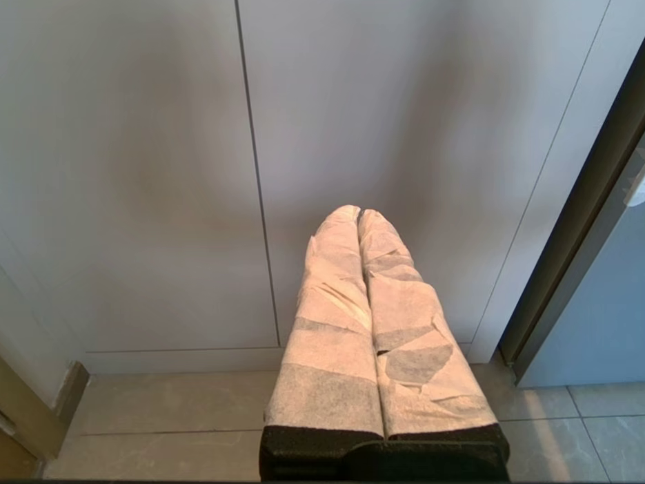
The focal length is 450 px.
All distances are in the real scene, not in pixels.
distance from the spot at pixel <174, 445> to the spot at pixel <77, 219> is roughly 577 millimeters
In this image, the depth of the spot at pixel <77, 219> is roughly 784 millimeters.
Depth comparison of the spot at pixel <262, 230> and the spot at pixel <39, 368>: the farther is the spot at pixel <39, 368>.
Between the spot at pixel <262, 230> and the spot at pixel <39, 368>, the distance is 610 millimeters.
